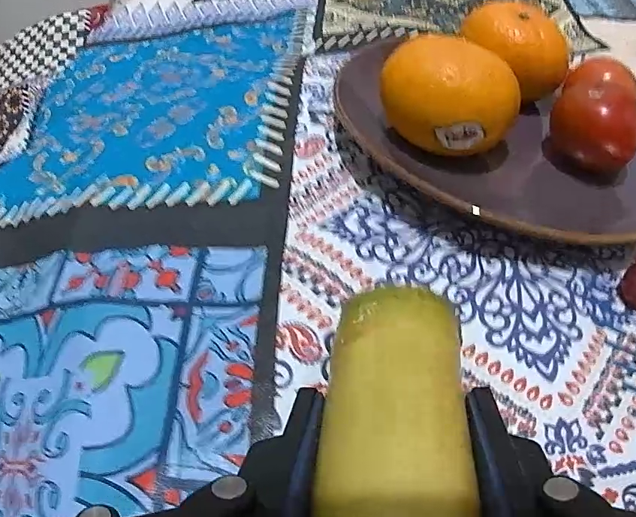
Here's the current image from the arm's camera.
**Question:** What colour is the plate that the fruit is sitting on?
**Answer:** The plate is a dark purplish brown.

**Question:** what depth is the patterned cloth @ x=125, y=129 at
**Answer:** That's 245 millimetres.

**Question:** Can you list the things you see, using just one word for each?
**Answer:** Oranges, tomatoes, plate, cloth, gripper

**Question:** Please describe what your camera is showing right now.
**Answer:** My gripper is holding a yellowish-green, cylindrical object above a colourful patterned cloth, with a plate of oranges and red tomatoes nearby.

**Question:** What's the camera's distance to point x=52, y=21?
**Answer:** Approximately 656 millimetres.

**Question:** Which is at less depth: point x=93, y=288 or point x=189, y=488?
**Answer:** point x=189, y=488

